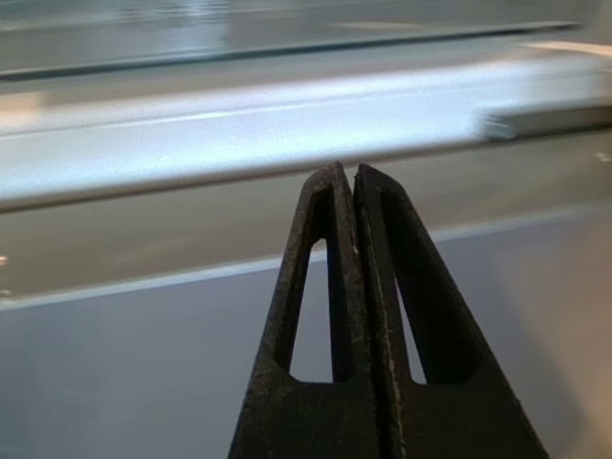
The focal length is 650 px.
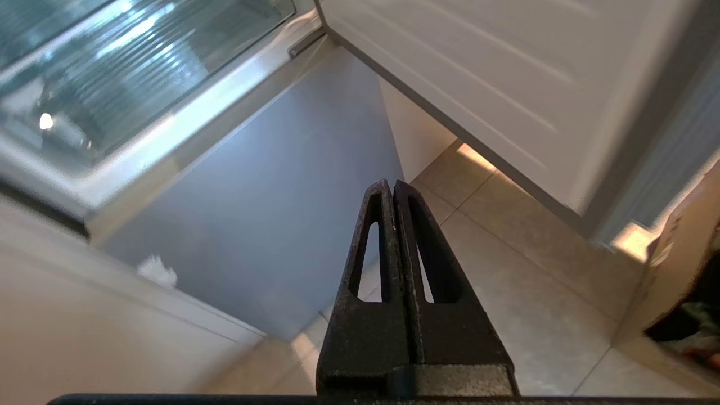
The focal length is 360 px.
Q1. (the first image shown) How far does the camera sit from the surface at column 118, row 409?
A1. Its depth is about 363 millimetres.

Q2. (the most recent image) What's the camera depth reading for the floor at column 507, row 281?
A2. About 1166 millimetres.

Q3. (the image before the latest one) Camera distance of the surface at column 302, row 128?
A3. The camera is 350 millimetres from the surface at column 302, row 128.

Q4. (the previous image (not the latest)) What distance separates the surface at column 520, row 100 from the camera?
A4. About 376 millimetres from the camera.

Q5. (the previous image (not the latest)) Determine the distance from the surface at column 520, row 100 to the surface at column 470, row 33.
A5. About 49 millimetres.

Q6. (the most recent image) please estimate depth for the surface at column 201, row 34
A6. Roughly 608 millimetres from the viewpoint.

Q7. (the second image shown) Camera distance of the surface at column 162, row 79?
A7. The depth is 603 millimetres.

